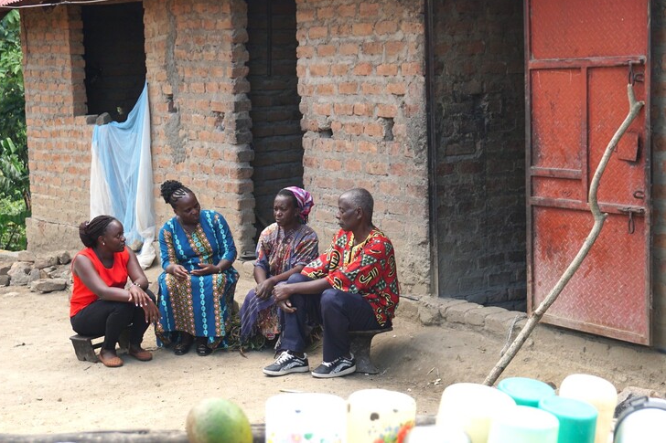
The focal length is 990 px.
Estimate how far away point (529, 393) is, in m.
2.391
